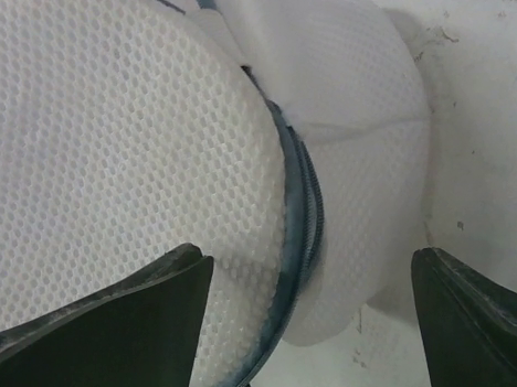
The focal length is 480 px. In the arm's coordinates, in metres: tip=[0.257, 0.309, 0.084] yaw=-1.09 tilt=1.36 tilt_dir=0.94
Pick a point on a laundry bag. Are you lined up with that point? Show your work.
Laundry bag: at (161, 107)
Where the gripper would land if it went straight down: (309, 254)
Error right in the picture ≈ -0.014 m
Error up in the picture ≈ 0.046 m
Picture right, in the arm's axes = (cos(yaw), sin(yaw)) = (cos(-1.09), sin(-1.09)) = (0.462, -0.887)
Picture up, in the arm's axes = (-sin(yaw), cos(yaw)) = (0.887, 0.462)
Move = error right × picture right + error up × picture up = -0.014 × (0.462, -0.887) + 0.046 × (0.887, 0.462) = (0.034, 0.034) m
New position = tip + move = (0.257, 0.309) + (0.034, 0.034) = (0.291, 0.343) m
Length of the move = √(0.034² + 0.034²) = 0.048 m
Lined up (within 0.02 m)? 0.048 ≥ 0.02, so no
